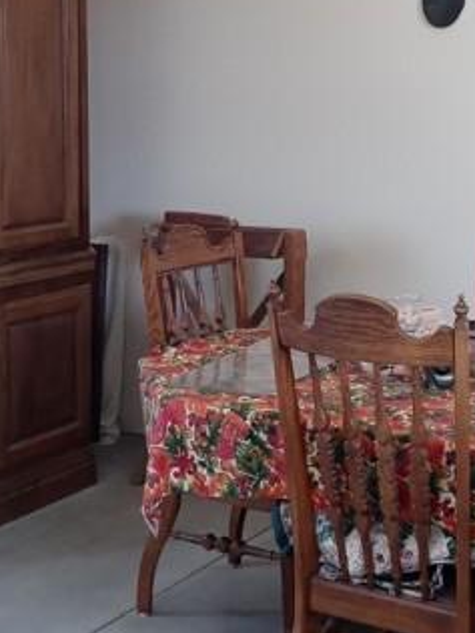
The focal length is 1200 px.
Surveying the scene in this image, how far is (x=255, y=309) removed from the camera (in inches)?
169

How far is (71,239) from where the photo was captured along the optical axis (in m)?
4.16

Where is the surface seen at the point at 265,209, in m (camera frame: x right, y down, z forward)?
(0.10, -0.40, 4.45)

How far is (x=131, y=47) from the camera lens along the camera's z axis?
4.70 metres

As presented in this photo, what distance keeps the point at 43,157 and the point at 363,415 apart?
1.94 meters

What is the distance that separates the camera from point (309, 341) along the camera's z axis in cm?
224

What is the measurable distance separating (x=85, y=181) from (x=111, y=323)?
82 cm

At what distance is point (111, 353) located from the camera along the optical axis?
4.87 meters

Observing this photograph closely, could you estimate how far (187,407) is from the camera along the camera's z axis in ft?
8.60

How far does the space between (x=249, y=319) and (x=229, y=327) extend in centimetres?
32

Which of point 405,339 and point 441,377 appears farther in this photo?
point 441,377

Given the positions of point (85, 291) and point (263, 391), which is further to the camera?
point (85, 291)

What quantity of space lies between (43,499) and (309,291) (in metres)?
1.17

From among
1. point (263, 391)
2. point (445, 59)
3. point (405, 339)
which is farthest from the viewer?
point (445, 59)

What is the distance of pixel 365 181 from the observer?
13.9 feet

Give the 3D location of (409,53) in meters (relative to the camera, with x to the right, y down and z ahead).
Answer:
(0.60, -0.91, 4.06)

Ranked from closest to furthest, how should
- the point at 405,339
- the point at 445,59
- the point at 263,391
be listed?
the point at 405,339 → the point at 263,391 → the point at 445,59

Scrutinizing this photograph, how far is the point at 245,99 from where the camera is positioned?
4.45 meters

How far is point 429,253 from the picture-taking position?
4130 mm

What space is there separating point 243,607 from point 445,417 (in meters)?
1.18

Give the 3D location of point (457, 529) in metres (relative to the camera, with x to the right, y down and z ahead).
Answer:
(0.40, 0.39, 2.20)

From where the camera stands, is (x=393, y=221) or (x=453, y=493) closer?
(x=453, y=493)

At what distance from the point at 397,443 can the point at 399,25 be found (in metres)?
2.15
